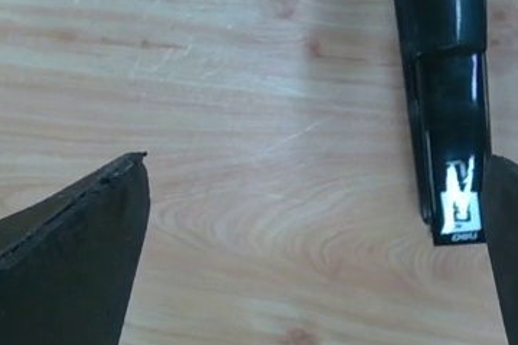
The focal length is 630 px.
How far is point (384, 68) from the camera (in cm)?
26.8
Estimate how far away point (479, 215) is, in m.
0.238
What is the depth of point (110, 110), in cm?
28.9
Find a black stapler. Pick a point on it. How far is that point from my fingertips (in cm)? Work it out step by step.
Where the fingertips would meet: at (312, 167), depth ~ 14.9 cm
Black stapler: at (439, 31), depth ~ 21.0 cm
Ahead = object depth - fingertip depth = 21.0 - 14.9 = 6.1 cm
Right of the fingertips ~ 4.2 cm
Down from the fingertips ~ -3.8 cm
Straight-line distance = sqrt(ahead**2 + right**2 + down**2) = sqrt(6.1**2 + 4.2**2 + (-3.8)**2) = 8.3 cm
